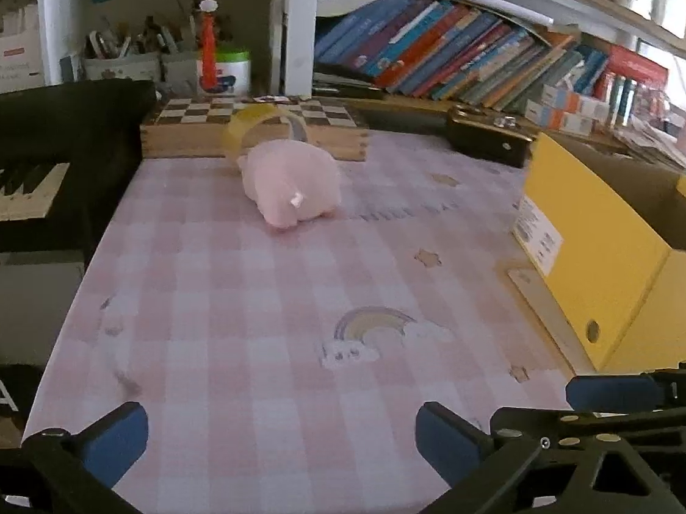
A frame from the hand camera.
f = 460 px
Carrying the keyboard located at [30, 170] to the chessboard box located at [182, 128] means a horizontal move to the right in the frame.
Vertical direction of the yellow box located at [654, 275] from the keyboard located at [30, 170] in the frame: down
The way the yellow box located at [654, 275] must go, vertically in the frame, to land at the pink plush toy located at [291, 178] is up.
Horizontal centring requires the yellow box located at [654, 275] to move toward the left.
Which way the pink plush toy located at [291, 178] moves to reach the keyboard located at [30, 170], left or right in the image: left.
